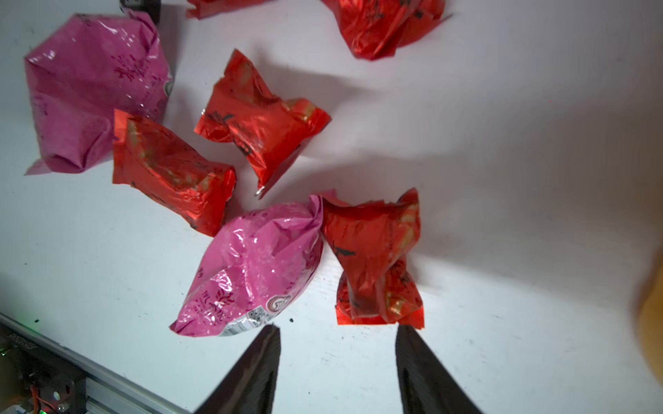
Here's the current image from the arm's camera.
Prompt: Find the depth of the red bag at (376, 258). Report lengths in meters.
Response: 0.110

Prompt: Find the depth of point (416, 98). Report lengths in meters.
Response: 0.135

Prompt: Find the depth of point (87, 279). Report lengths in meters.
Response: 0.230

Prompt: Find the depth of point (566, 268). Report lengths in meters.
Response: 0.130

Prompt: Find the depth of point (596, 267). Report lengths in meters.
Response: 0.126

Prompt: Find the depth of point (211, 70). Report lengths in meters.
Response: 0.165

